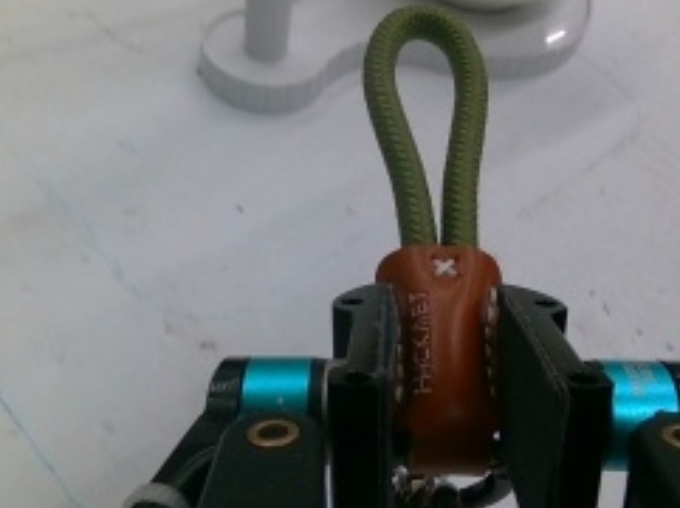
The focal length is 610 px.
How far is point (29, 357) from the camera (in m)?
0.199
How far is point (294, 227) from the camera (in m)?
0.248
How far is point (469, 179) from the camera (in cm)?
10.8
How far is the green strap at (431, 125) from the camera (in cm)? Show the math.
Real span: about 2.1 cm
Edges: (373, 125), (483, 125)
Span in pixels = 483 - 373 = 110 px
Depth = focal length * real span / span in pixels = 610 * 2.1 / 110 = 11.6 cm
